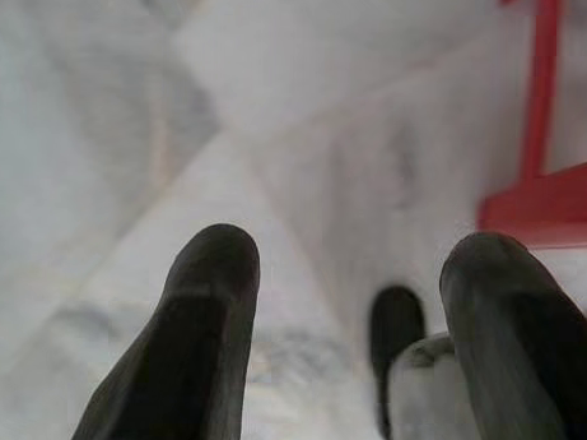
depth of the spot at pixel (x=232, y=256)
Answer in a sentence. I'd estimate 3.7 in.
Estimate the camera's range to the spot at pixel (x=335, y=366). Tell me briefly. Approximately 25.4 in.
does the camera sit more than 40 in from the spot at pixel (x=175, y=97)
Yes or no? No
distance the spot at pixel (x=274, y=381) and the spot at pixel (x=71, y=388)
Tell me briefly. Around 10.7 in, point to point.
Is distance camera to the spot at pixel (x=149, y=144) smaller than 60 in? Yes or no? Yes
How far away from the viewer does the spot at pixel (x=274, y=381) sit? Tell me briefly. Maybe 25.7 in.
